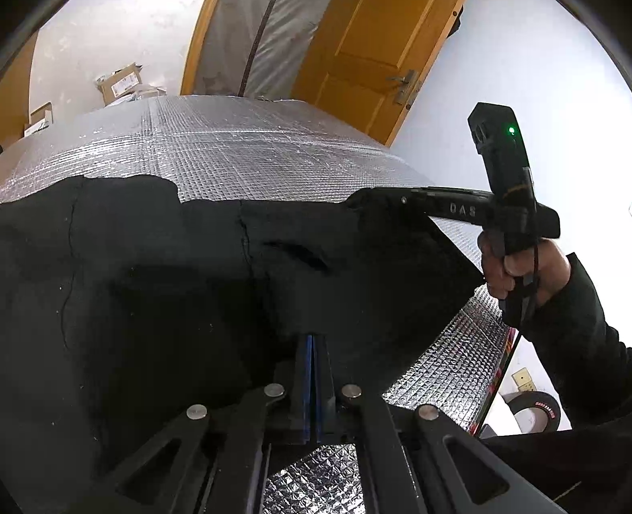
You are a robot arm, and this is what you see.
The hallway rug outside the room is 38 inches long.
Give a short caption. A hand-held gripper holds the edge of a black cloth on a foil-covered table.
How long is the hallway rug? 38 inches
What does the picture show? A wide-angle view of black fabric spread on a shiny silver surface, with one gripper in the foreground and a person's hand holding another at the right, and an open wooden door behind.
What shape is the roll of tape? It is ring-shaped, with a round hole in the middle.
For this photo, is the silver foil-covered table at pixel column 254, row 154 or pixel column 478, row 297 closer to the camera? pixel column 478, row 297
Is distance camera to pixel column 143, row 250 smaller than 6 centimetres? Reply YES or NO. NO
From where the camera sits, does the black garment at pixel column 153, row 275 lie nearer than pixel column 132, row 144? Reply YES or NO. YES
